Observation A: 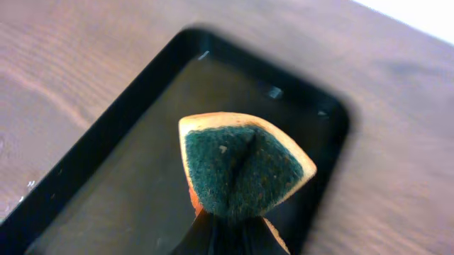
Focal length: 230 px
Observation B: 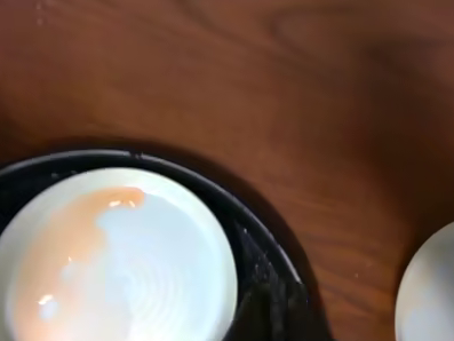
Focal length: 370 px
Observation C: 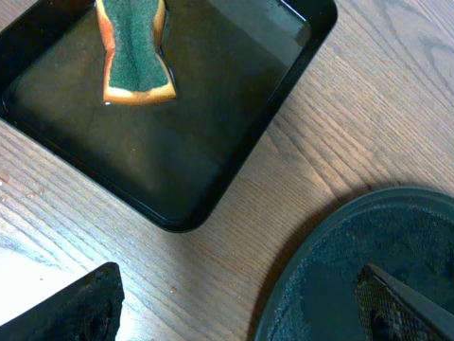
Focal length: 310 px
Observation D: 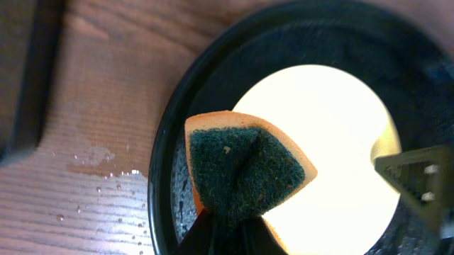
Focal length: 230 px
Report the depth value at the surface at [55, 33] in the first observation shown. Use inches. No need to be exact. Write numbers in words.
eleven inches
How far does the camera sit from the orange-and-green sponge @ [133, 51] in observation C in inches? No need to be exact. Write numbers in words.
ten inches
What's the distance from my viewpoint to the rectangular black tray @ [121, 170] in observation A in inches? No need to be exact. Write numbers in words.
eight inches
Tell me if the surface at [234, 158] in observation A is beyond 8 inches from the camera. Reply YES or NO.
NO
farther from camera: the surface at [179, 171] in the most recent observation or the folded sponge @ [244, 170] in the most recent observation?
the surface at [179, 171] in the most recent observation
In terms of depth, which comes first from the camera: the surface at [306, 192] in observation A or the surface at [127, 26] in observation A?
the surface at [306, 192] in observation A
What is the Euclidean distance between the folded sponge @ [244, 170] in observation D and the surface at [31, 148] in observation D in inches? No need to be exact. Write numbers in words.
seven inches
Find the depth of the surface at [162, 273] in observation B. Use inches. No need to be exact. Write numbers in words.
twelve inches
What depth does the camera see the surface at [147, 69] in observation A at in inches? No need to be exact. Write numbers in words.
eight inches
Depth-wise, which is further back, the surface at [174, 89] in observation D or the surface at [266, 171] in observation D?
the surface at [174, 89] in observation D
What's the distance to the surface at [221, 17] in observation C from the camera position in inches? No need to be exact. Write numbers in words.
twelve inches
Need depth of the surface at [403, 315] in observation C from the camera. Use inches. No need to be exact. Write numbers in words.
three inches
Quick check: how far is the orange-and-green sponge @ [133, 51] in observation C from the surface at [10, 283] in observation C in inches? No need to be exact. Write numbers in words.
eight inches
